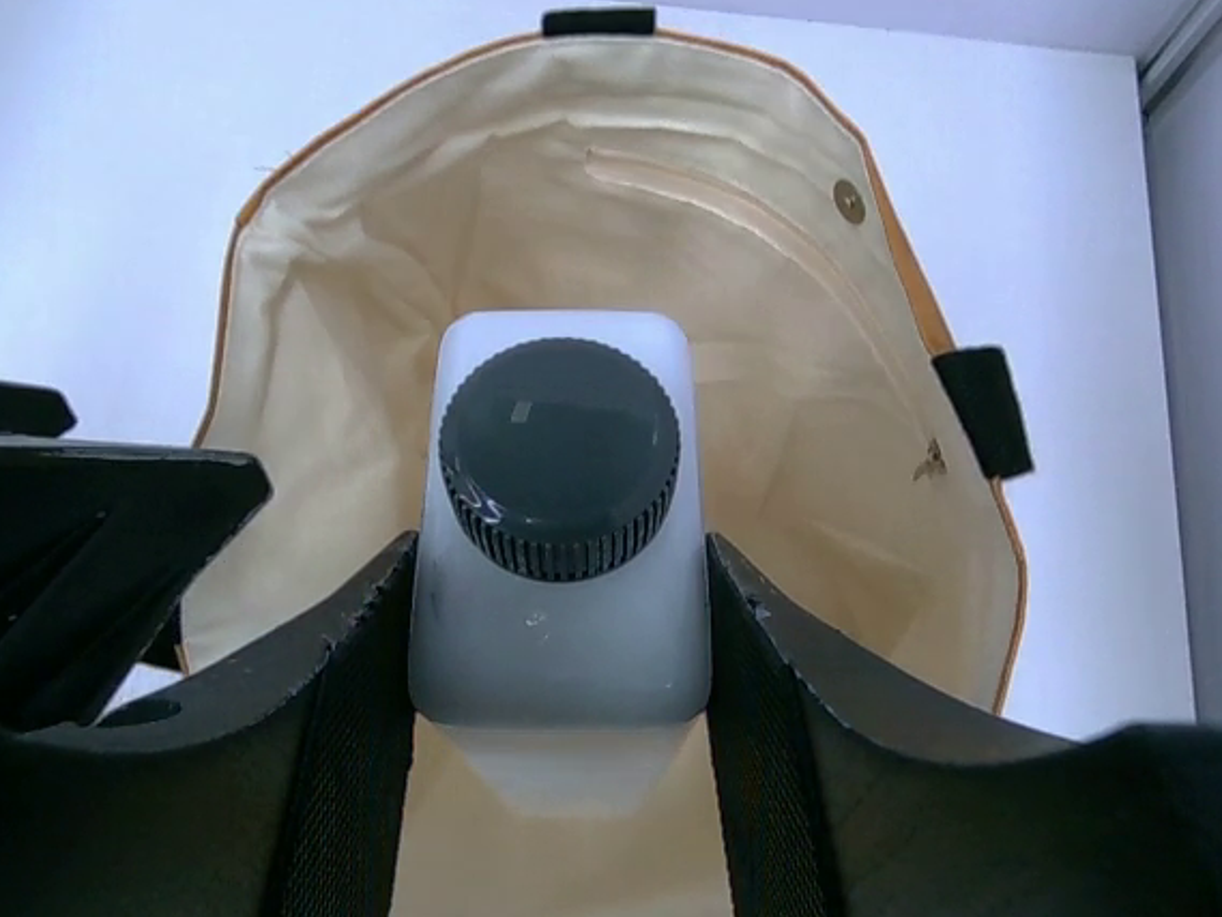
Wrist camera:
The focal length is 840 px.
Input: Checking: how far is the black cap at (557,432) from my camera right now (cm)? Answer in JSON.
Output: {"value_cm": 12.4}
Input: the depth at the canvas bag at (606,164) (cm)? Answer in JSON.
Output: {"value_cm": 29.5}
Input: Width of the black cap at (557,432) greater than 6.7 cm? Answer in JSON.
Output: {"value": false}
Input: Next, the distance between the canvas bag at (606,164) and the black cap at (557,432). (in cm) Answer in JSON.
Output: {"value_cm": 19.5}
